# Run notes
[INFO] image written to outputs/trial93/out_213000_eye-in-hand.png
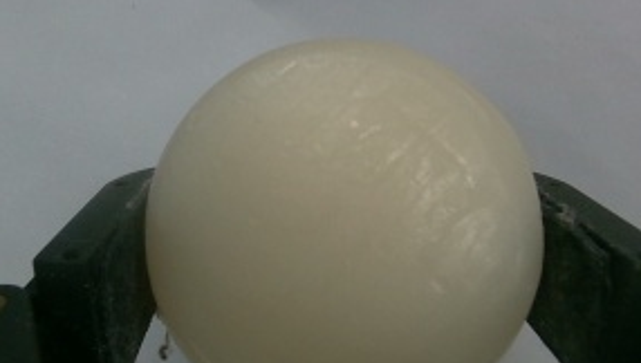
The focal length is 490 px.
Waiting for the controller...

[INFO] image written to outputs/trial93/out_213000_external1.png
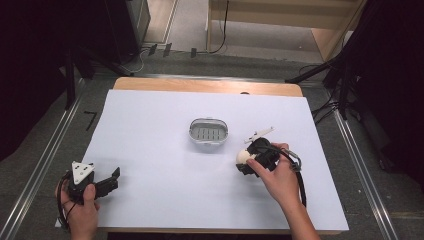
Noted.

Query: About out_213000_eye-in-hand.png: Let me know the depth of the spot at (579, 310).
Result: 79 mm
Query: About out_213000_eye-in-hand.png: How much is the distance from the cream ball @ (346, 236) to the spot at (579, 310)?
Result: 39 mm
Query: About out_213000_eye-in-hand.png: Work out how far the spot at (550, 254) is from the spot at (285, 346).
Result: 48 mm
